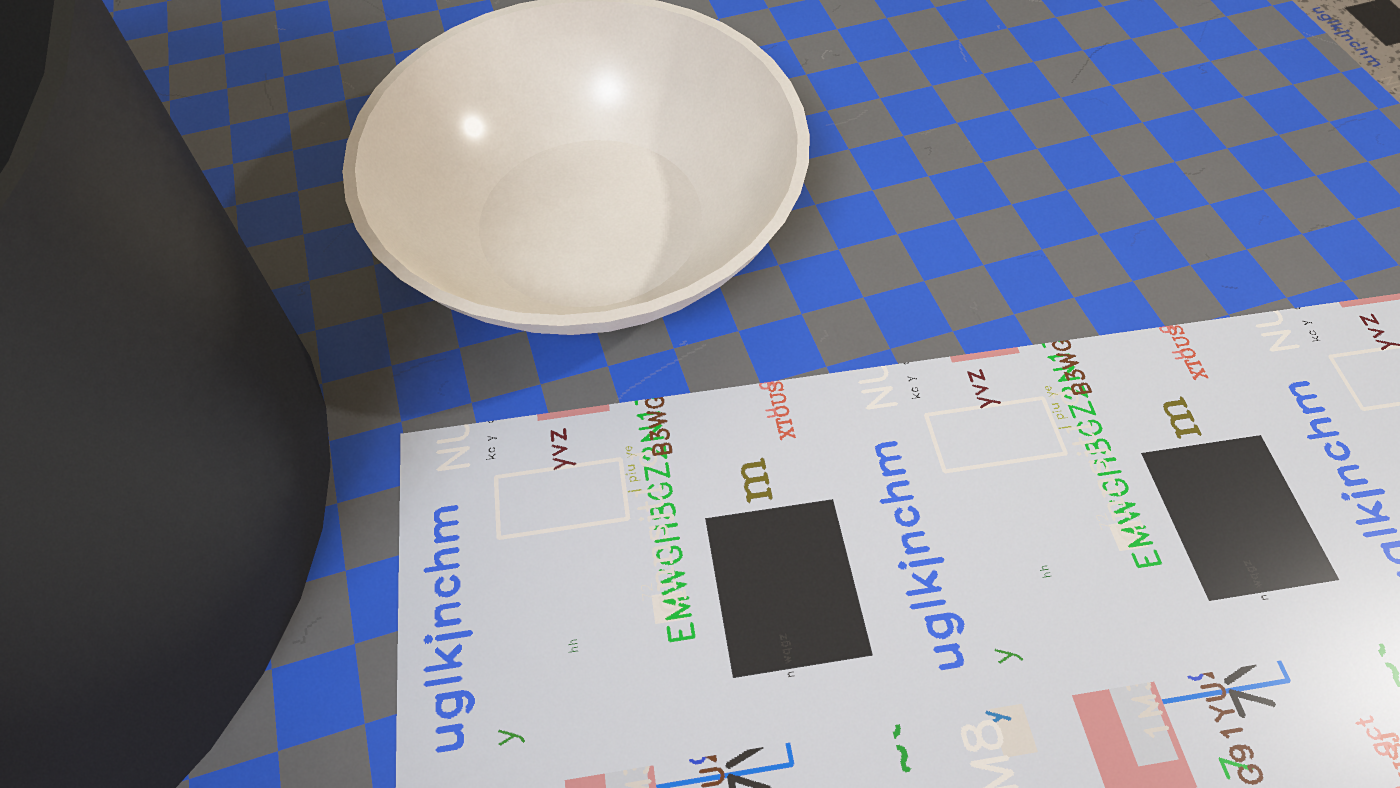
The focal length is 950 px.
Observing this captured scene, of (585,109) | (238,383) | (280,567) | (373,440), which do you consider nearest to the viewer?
(238,383)

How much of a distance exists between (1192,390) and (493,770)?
18.6cm

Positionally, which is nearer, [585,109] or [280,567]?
[280,567]

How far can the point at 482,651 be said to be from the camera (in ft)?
0.668

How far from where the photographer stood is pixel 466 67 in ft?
0.876

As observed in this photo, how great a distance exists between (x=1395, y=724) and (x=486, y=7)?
1.042 ft

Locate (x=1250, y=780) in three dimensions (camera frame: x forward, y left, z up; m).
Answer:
(0.188, -0.109, -0.076)

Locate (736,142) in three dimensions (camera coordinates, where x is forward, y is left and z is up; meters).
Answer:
(0.264, -0.010, 0.070)

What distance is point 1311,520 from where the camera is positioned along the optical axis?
0.711 ft

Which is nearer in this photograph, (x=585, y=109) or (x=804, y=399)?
(x=804, y=399)

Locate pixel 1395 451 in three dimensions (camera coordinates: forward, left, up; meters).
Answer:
(0.226, -0.165, -0.014)

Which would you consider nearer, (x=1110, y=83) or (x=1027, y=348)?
(x=1027, y=348)

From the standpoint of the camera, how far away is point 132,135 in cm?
15.0

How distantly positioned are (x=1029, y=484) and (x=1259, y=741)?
0.223ft

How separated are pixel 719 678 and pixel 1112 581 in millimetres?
89

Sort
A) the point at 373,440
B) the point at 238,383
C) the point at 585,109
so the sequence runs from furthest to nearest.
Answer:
the point at 585,109 > the point at 373,440 > the point at 238,383

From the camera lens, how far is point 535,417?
9.24 inches

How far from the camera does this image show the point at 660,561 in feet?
0.702

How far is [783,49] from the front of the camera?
30.7cm

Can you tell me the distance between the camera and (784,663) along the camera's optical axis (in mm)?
201

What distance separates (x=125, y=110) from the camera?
15.0 centimetres

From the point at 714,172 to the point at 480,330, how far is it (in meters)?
0.079

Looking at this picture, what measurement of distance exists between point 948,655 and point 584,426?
9.9 centimetres
